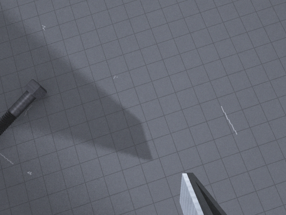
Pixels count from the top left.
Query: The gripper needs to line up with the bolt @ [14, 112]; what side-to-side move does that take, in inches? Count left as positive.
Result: 1.4
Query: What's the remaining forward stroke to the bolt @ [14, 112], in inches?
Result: 1.3
